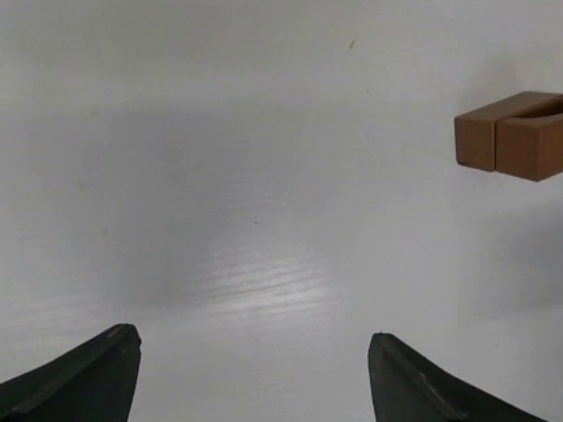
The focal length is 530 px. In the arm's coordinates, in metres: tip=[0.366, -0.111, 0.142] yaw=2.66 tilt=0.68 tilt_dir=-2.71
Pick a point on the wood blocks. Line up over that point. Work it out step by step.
Wood blocks: pixel (534, 142)
Where the gripper would land: (144, 231)
Gap right in the image ≈ 0.194 m
Gap up in the image ≈ 0.041 m
Image right, in the arm's axes = (cos(yaw), sin(yaw)) = (cos(2.66), sin(2.66)) = (-0.886, 0.463)
Image up, in the arm's axes = (-sin(yaw), cos(yaw)) = (-0.463, -0.886)
Move = gap right * image right + gap up * image up = 0.194 * (-0.886, 0.463) + 0.041 * (-0.463, -0.886) = (-0.191, 0.053) m
Goal = tip + move = (0.366, -0.111) + (-0.191, 0.053) = (0.175, -0.058) m
Length of the move = sqrt((-0.191)^2 + 0.053^2) = 0.198 m
Already lined up (within 0.02 m)? 0.198 >= 0.02, so no
